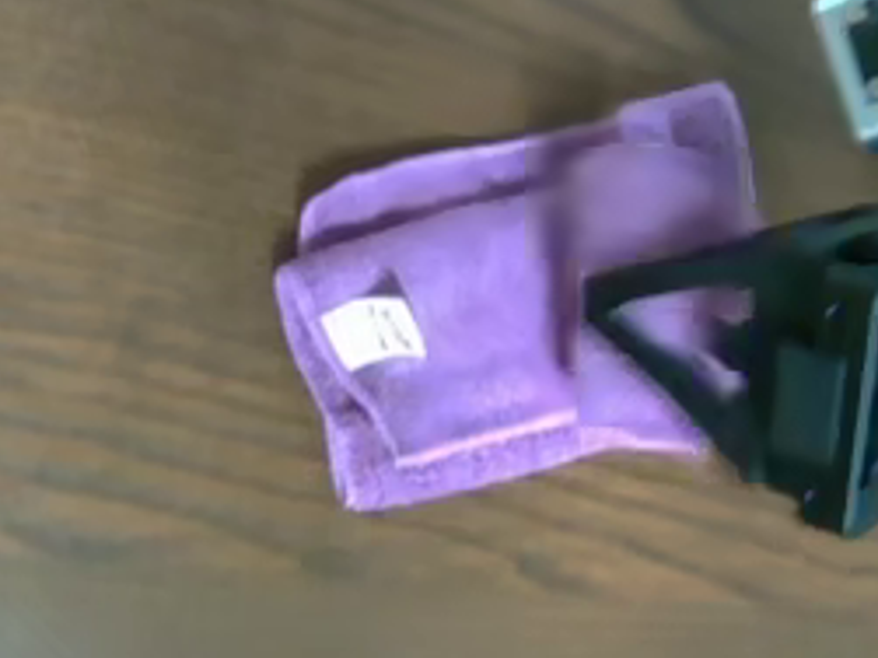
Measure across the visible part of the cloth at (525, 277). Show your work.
Actual span ≈ 11.8 cm
Edges: (492, 144), (571, 459)
Span in the image = √((571 - 492)² + (459 - 144)²) = 325 px
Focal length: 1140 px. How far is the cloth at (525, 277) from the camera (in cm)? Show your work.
Depth = focal length × actual span / span in the image = 1140 × 11.8 / 325 = 41.4 cm
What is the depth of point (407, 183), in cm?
40.4
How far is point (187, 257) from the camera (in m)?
0.381
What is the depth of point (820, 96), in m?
0.474
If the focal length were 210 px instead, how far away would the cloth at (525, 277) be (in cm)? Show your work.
Depth = focal length × actual span / span in the image = 210 × 11.8 / 325 = 7.6 cm
